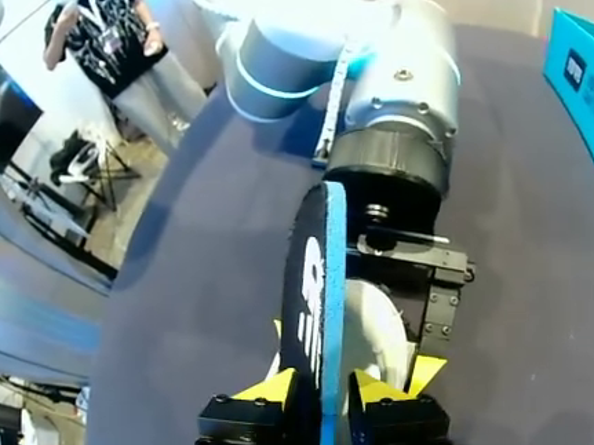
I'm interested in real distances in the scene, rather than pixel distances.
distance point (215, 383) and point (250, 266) 12.1 cm
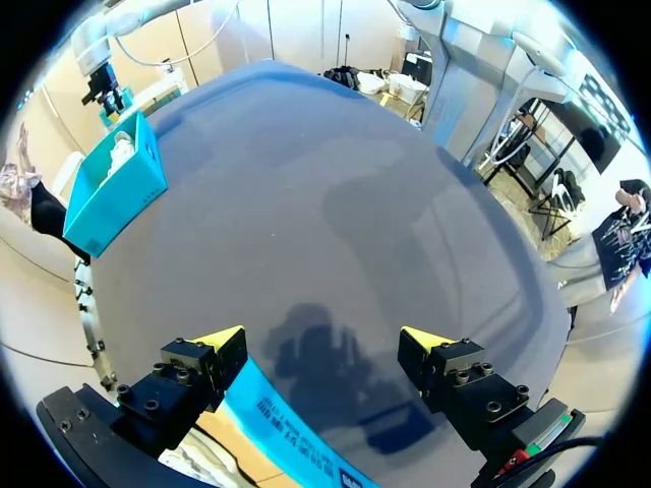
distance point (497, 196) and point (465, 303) 178.7 cm
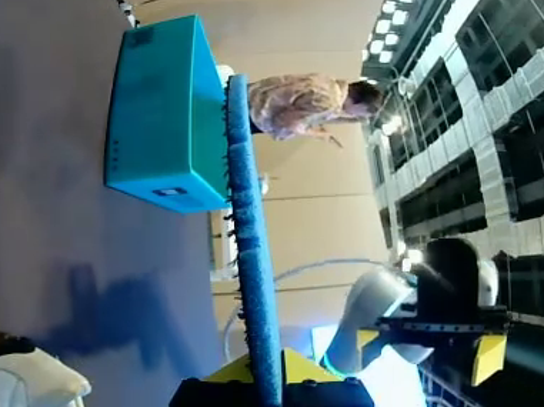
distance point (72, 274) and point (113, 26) 40.5 cm
